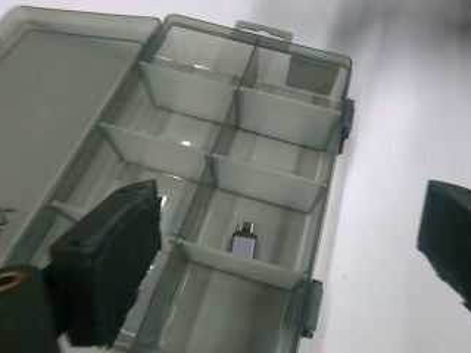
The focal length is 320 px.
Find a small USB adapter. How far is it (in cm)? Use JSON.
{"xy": [243, 239], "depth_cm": 18.5}
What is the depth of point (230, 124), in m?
0.198
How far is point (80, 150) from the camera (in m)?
0.169
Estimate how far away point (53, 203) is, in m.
0.153
